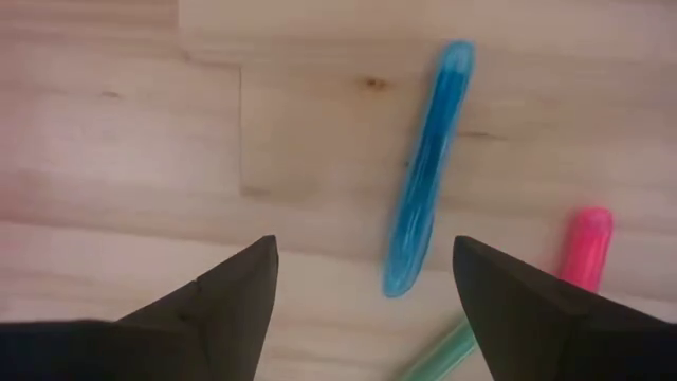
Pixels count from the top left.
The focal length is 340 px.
For pointing at the blue marker @ 430,164, the required shift in the wrist image is up.
For pointing at the green marker @ 439,352, the required shift in the wrist image is down.
Seen from the wrist camera, the green marker @ 439,352 is offset from the fingertips by 1.3 in right.
Counting only the direction the gripper points, the pink marker @ 585,246 is ahead of the jaw tips by 0.4 in.
Along the tool axis, the blue marker @ 430,164 sits beyond the tool tip by 0.5 in.
The green marker @ 439,352 sits 5.6 in from the camera.
